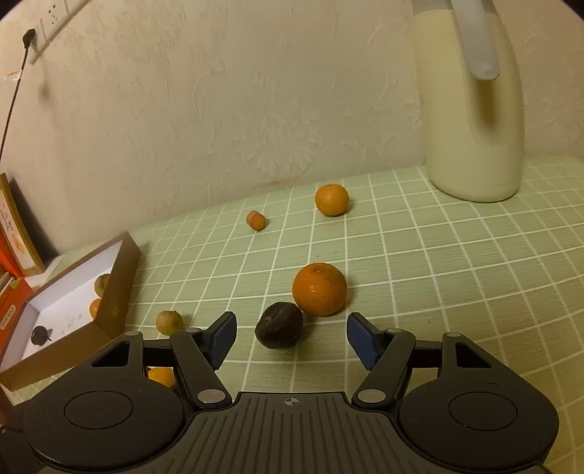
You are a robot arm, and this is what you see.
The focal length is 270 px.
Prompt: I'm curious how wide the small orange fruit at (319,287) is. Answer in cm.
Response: Around 4.1 cm across.

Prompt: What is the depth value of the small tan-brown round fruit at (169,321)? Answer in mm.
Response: Somewhere near 229 mm.

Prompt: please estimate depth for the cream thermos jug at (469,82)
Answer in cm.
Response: The cream thermos jug at (469,82) sits about 17.7 cm away.

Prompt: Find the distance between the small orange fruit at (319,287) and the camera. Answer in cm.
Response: I'd say 19.7 cm.

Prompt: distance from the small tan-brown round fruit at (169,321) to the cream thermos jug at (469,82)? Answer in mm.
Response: Straight line: 358 mm.

